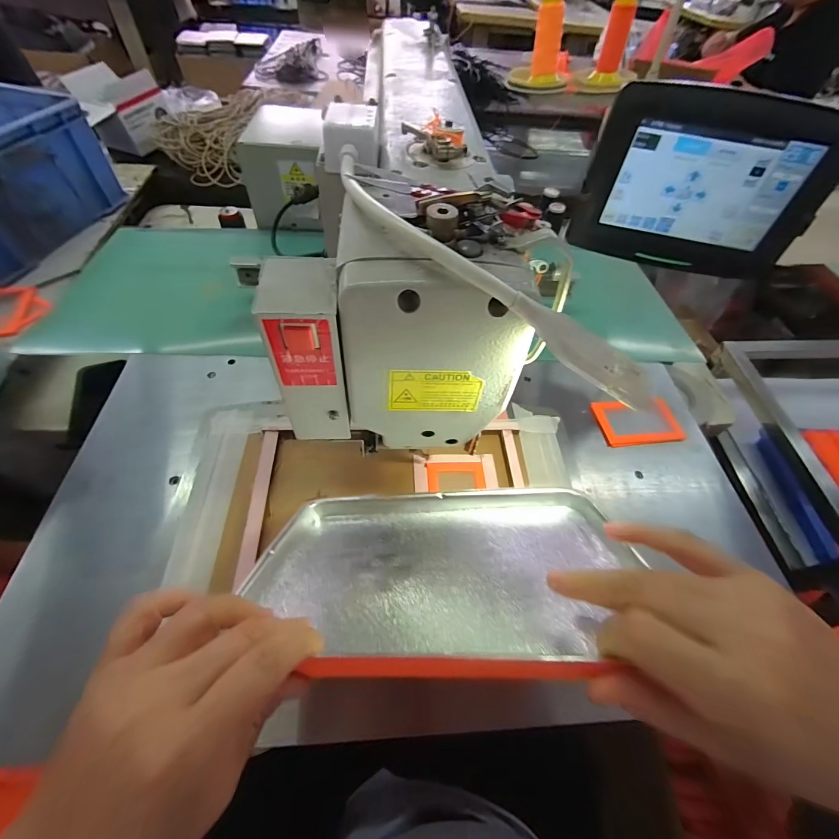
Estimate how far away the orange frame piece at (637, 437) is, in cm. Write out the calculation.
Endpoints: (590, 404), (685, 438)
Physical size: about 13.0 cm
Size in the image = sqrt((685 - 590)^2 + (438 - 404)^2) = 101 px
Focal length: about 370 px
Distance = focal length * physical size / size in the image = 370 * 13.0 / 101 = 47.6 cm
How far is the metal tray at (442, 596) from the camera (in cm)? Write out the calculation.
Endpoints: (254, 565), (647, 565)
Physical size: about 29.7 cm
Size in the image = 647 - 254 = 393 px
Distance = focal length * physical size / size in the image = 370 * 29.7 / 393 = 28.0 cm
